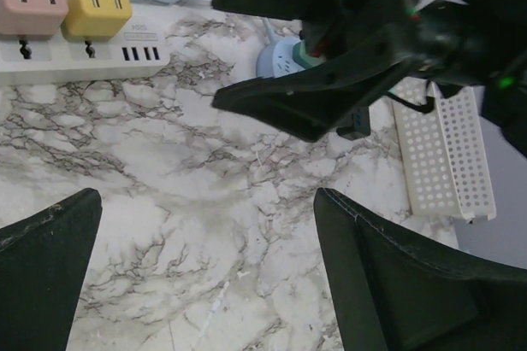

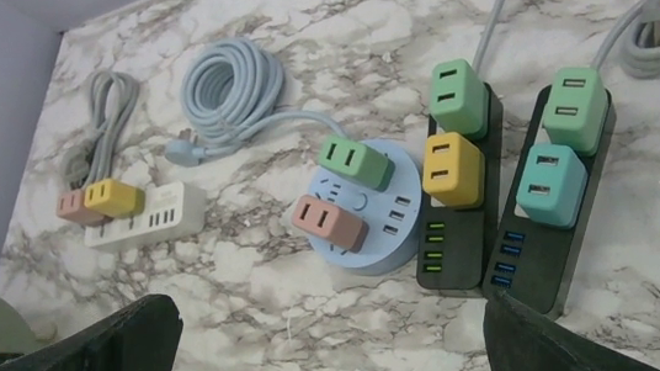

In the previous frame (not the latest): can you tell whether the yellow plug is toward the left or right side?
Left.
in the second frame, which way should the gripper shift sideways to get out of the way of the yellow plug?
Left.
